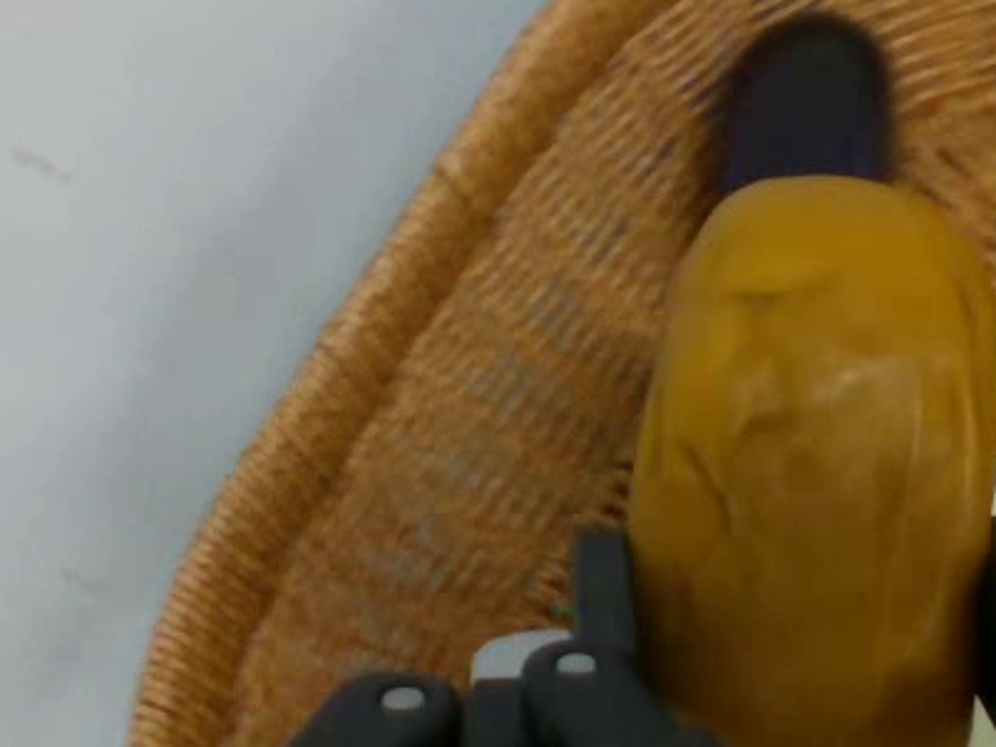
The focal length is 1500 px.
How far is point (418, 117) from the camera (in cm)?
38.7
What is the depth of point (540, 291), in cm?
36.2
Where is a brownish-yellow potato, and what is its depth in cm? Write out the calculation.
Location: (820, 423)
Endpoints: (635, 485), (988, 522)
Size in the image = sqrt((988 - 635)**2 + (522 - 485)**2) = 355 px
True size ~ 4.1 cm
Distance from the camera = focal length * true size / size in the image = 1500 * 4.1 / 355 = 17.3 cm
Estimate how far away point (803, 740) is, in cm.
17.7
